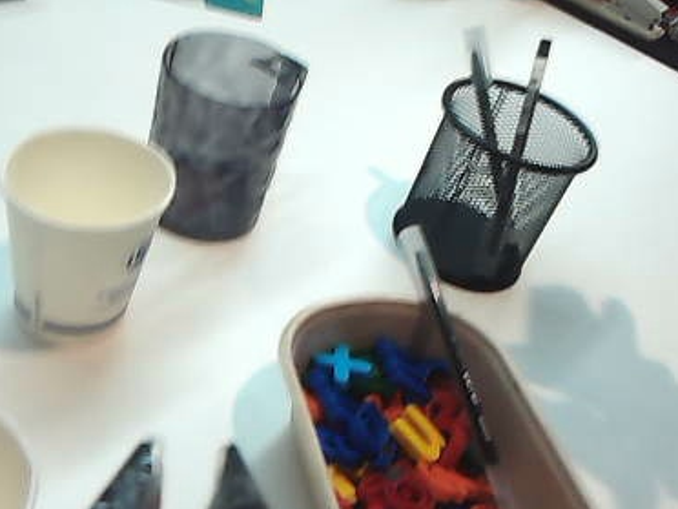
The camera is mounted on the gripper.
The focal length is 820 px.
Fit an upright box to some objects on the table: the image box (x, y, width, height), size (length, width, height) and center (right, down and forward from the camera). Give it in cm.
white paper cup: [2, 130, 173, 206]; [6.9, 6.9, 8.6]; [-12.1, -0.4, 37.8] cm

